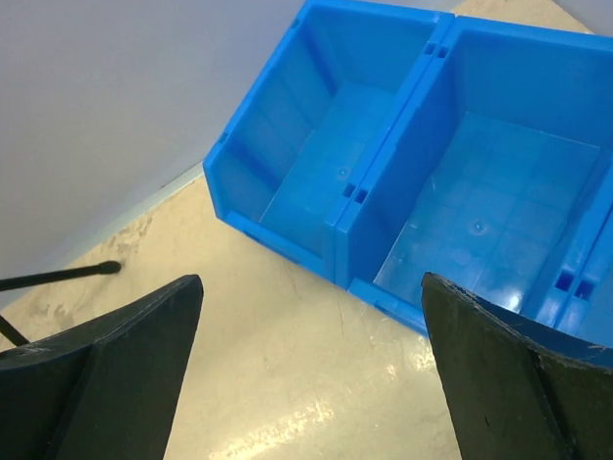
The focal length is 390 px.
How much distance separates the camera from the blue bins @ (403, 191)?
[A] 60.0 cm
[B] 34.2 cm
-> [B] 34.2 cm
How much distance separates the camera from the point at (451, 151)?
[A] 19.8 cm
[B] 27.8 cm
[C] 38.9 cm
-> [C] 38.9 cm
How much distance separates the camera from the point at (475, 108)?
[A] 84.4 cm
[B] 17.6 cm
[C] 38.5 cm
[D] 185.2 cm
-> [C] 38.5 cm
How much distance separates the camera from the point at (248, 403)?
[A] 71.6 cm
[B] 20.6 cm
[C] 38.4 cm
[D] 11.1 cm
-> [C] 38.4 cm
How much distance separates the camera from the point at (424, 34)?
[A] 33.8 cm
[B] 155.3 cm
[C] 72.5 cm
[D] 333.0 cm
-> [A] 33.8 cm
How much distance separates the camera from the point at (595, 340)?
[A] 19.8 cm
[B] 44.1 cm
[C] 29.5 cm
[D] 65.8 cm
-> [C] 29.5 cm
